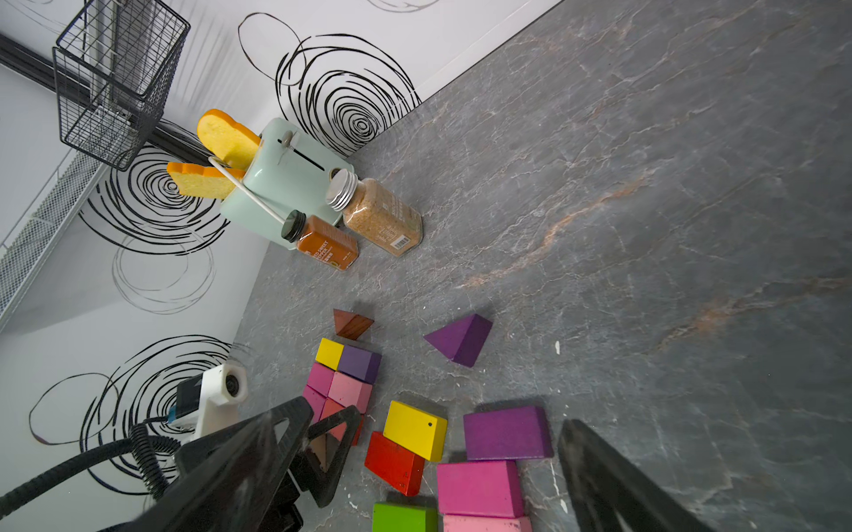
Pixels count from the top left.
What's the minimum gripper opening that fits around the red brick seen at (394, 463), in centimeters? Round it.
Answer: 3cm
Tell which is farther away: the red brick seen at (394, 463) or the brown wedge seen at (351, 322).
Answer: the brown wedge
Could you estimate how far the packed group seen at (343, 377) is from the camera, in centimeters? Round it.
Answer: 35cm
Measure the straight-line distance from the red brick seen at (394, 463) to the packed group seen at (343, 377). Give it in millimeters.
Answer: 121mm
